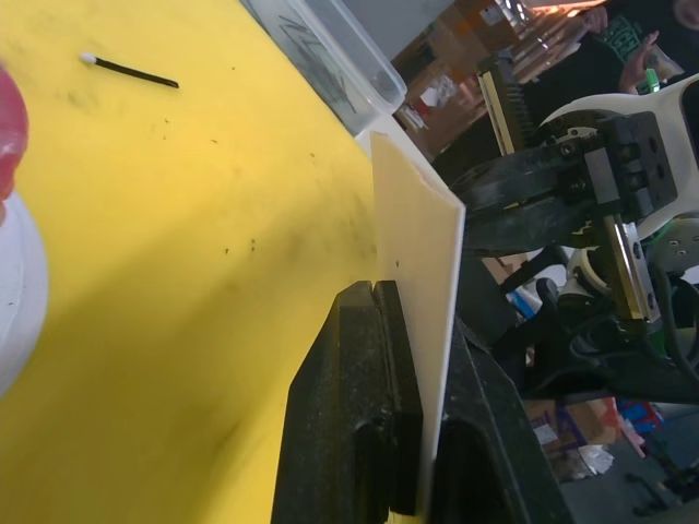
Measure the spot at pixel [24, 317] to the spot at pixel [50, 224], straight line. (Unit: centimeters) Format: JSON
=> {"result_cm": 4.3}
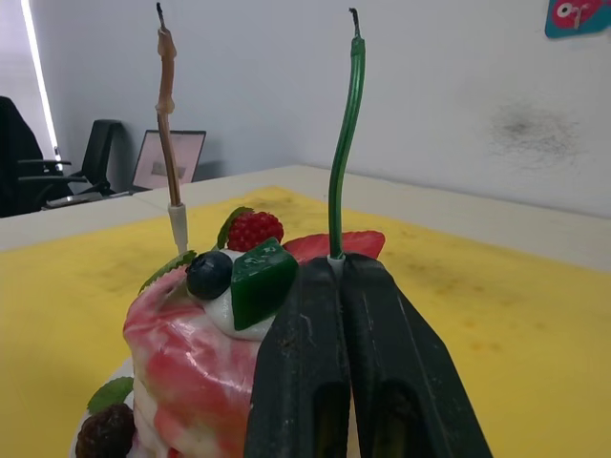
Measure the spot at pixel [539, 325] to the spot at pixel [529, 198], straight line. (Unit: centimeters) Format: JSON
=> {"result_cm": 38.7}
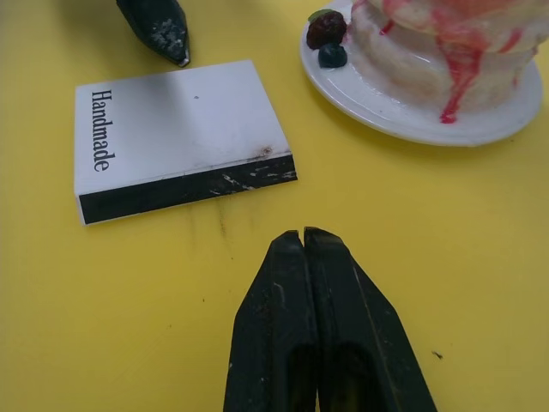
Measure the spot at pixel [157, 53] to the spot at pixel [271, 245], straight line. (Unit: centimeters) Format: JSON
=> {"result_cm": 14.3}
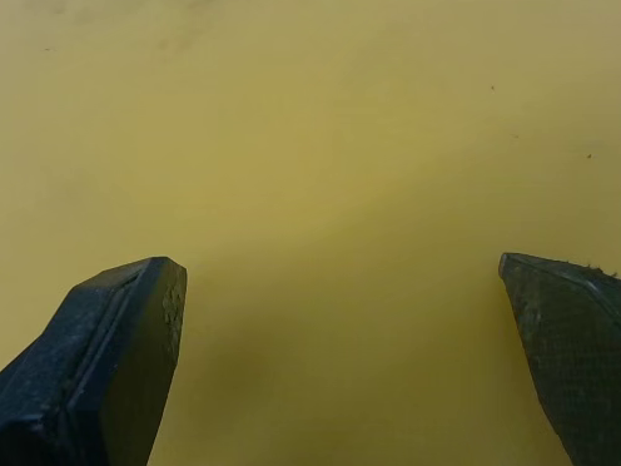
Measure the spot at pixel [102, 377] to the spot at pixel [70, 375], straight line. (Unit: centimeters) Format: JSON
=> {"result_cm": 0.4}
